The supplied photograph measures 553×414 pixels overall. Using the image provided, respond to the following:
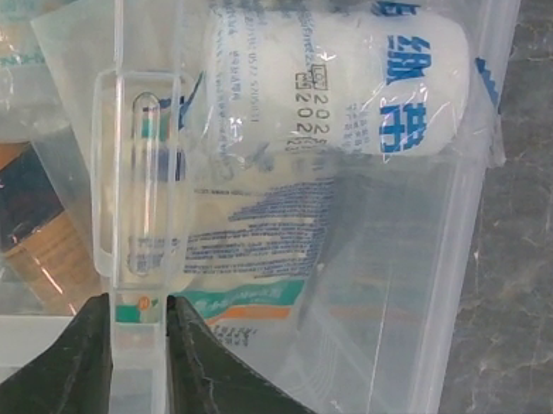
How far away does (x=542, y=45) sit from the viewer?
11.39 inches

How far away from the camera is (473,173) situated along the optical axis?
15.7cm

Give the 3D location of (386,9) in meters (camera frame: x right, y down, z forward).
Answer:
(0.022, -0.042, 0.140)

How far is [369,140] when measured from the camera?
5.45 inches

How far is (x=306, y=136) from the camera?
135 millimetres

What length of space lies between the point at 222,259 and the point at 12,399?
0.459 feet

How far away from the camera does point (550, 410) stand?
342mm

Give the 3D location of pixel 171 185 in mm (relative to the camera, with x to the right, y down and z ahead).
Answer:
(-33, -7, 190)

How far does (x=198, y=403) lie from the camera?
3.21 inches

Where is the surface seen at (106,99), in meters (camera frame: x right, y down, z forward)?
(-0.052, -0.033, 0.184)

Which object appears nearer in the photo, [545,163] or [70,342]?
[70,342]

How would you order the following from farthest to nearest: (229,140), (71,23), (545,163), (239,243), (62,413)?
(545,163)
(239,243)
(71,23)
(229,140)
(62,413)

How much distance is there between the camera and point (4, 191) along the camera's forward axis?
216 millimetres

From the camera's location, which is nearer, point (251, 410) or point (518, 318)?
point (251, 410)

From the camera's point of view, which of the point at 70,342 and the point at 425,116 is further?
the point at 425,116

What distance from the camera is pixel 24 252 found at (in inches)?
8.90

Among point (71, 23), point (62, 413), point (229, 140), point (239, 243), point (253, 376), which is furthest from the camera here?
point (239, 243)

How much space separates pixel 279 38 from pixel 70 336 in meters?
0.07

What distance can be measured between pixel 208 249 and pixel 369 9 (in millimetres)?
100

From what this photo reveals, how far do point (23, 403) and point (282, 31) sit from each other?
0.300 feet

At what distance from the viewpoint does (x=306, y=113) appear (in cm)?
13.2

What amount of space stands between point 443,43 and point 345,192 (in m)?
0.10

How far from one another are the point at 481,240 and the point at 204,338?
0.22m
